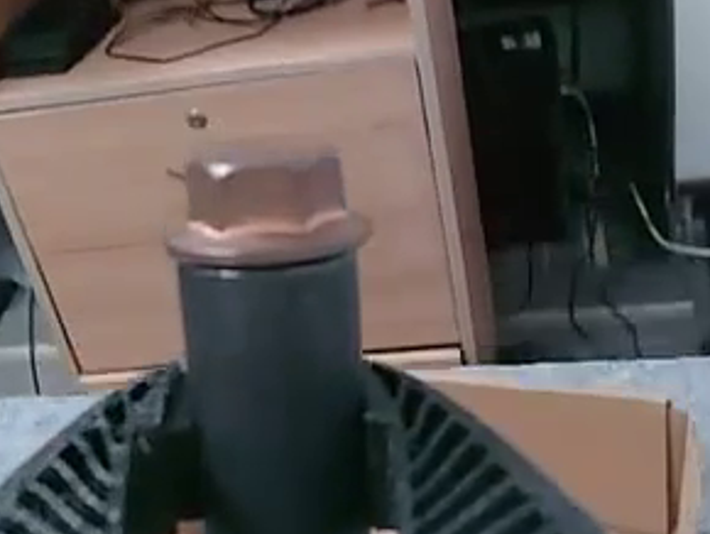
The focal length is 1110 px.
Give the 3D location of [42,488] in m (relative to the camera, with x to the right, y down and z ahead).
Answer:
(-0.030, 0.021, 0.107)

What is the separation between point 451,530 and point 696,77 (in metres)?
1.431

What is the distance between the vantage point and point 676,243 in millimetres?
1519

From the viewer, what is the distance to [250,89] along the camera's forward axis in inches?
43.85

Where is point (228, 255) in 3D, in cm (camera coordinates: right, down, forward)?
(-1.3, -0.1, 11.6)

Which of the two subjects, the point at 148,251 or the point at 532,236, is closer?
the point at 148,251

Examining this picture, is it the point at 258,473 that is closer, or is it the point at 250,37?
the point at 258,473

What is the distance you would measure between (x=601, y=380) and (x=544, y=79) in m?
1.019

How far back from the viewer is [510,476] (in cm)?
11.0

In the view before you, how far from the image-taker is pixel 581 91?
1484 mm

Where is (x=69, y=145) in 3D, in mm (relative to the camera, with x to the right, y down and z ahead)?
(-307, -131, 1189)

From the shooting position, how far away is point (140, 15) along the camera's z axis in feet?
4.370

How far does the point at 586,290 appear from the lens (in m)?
1.536

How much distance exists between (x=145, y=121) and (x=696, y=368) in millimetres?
794

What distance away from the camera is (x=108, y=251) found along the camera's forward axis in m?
1.252

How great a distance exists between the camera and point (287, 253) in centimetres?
11.6

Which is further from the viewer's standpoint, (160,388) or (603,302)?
(603,302)

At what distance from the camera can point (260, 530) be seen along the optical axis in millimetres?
126

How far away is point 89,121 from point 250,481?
3.599 feet

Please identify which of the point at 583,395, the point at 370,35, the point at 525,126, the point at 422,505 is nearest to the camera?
the point at 422,505

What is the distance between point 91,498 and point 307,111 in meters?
1.031

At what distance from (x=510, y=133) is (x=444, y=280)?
374 millimetres

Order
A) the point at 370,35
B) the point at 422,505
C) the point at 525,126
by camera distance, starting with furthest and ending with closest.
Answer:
the point at 525,126, the point at 370,35, the point at 422,505
